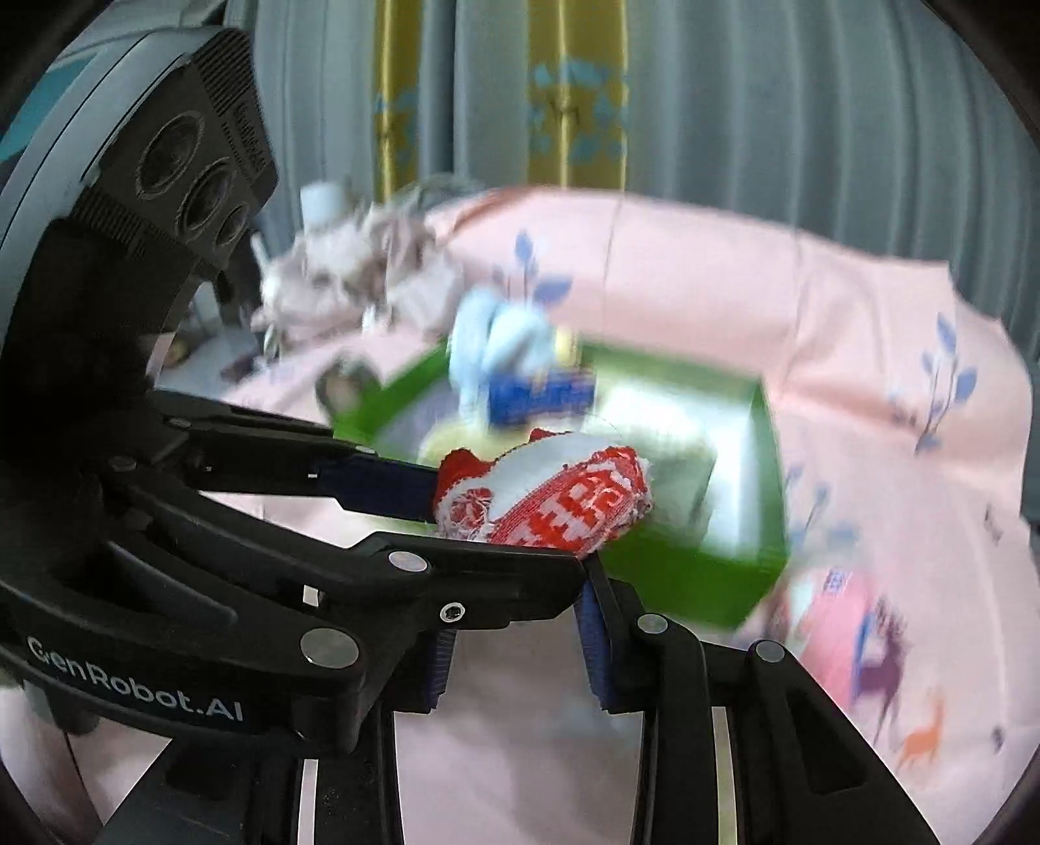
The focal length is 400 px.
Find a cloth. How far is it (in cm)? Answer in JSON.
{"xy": [572, 491], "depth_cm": 10.5}
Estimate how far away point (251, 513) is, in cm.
26.2
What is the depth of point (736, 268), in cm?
39.3
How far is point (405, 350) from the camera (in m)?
0.470
